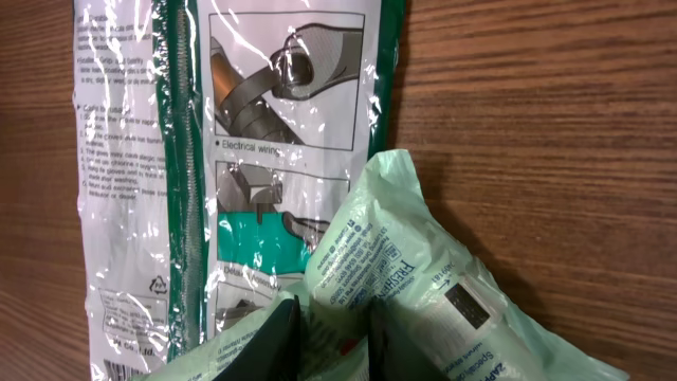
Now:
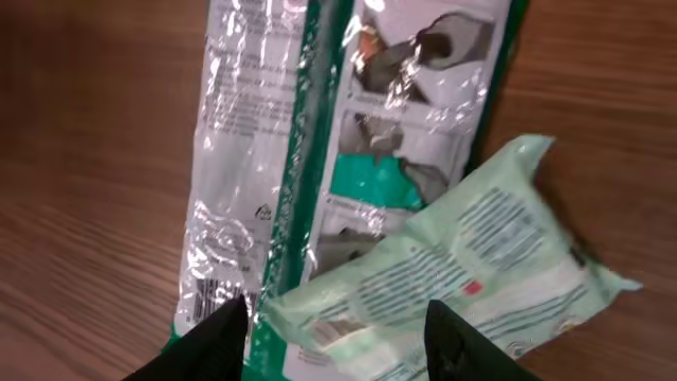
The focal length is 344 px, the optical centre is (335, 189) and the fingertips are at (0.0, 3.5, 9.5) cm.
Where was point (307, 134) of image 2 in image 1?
[184, 193]
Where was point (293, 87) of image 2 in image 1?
[161, 139]
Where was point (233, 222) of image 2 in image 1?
[127, 299]
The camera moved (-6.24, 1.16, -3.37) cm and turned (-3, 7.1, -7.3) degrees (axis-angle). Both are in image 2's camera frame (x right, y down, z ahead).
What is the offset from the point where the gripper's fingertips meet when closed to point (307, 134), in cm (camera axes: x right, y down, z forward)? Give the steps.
In image 1: (184, 193)
Lens distortion: small
With the camera's turn undone = (184, 193) rotated by (3, -7.1, 7.3) degrees = (132, 151)
Shift in x = 132 − 307 = -175 px
Pixels from centre = 132 − 335 = -203 px
Depth = (focal length × move right − pixels from centre × move ahead) ÷ shift = (344 × (-6.24) − (-203) × (-3.37)) ÷ (-175) = (-2146.56 − 684.11) ÷ (-175) = -2830.67 ÷ (-175) = 16.2 cm
Right of the camera = (x − centre x) × depth ÷ focal length = (307 − 335) × 16.2 ÷ 344 = -1.3 cm
Down from the camera = (y − centre y) × depth ÷ focal length = (134 − 189) × 16.2 ÷ 344 = -2.6 cm
Offset = (right, down, depth) − fingertips = (-1.3, -2.6, 16.2) − (0.0, 3.5, 9.5) = (-1.3, -6.1, 6.7) cm
Between the fingers? no
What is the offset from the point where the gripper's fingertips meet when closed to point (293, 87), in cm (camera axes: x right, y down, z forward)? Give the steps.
In image 1: (161, 139)
Lens distortion: small
With the camera's turn undone = (161, 139) rotated by (3, -7.1, 7.3) degrees = (111, 89)
Shift in x = 111 − 293 = -182 px
Pixels from centre = 111 − 335 = -224 px
Depth = (focal length × move right − pixels from centre × move ahead) ÷ shift = (344 × (-6.24) − (-224) × (-3.37)) ÷ (-182) = (-2146.56 − 754.88) ÷ (-182) = -2901.44 ÷ (-182) = 15.9 cm
Right of the camera = (x − centre x) × depth ÷ focal length = (293 − 335) × 15.9 ÷ 344 = -1.9 cm
Down from the camera = (y − centre y) × depth ÷ focal length = (87 − 189) × 15.9 ÷ 344 = -4.7 cm
Offset = (right, down, depth) − fingertips = (-1.9, -4.7, 15.9) − (0.0, 3.5, 9.5) = (-1.9, -8.2, 6.4) cm
Between the fingers? no
